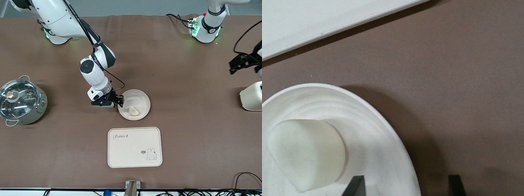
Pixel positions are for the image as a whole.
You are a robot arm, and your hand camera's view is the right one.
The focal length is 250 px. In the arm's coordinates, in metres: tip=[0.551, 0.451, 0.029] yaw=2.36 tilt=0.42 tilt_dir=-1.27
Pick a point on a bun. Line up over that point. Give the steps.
Bun: pixel (307, 150)
Going straight down, the gripper lands at: (412, 182)
Offset right in the picture ~ -0.068 m
Offset up in the picture ~ 0.024 m
Picture right, in the arm's axes = (cos(yaw), sin(yaw)) = (cos(2.36), sin(2.36)) = (-0.710, 0.704)
Picture up, in the arm's axes = (-sin(yaw), cos(yaw)) = (-0.704, -0.710)
Move = offset right * picture right + offset up * picture up = -0.068 * (-0.710, 0.704) + 0.024 * (-0.704, -0.710) = (0.031, -0.065) m
Goal = tip + move = (0.551, 0.451) + (0.031, -0.065) = (0.582, 0.386) m
Length of the move = sqrt(0.031**2 + (-0.065)**2) = 0.072 m
Lined up to begin with (within 0.02 m)? 0.072 >= 0.02, so no
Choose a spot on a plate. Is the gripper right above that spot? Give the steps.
Plate: pixel (389, 154)
Going straight down, the gripper lands at: (412, 182)
Offset right in the picture ~ -0.021 m
Offset up in the picture ~ 0.018 m
Picture right, in the arm's axes = (cos(yaw), sin(yaw)) = (cos(2.36), sin(2.36)) = (-0.710, 0.704)
Picture up, in the arm's axes = (-sin(yaw), cos(yaw)) = (-0.704, -0.710)
Move = offset right * picture right + offset up * picture up = -0.021 * (-0.710, 0.704) + 0.018 * (-0.704, -0.710) = (0.002, -0.028) m
Goal = tip + move = (0.551, 0.451) + (0.002, -0.028) = (0.553, 0.423) m
Length of the move = sqrt(0.002**2 + (-0.028)**2) = 0.028 m
Lined up (within 0.02 m)? 0.028 >= 0.02, so no
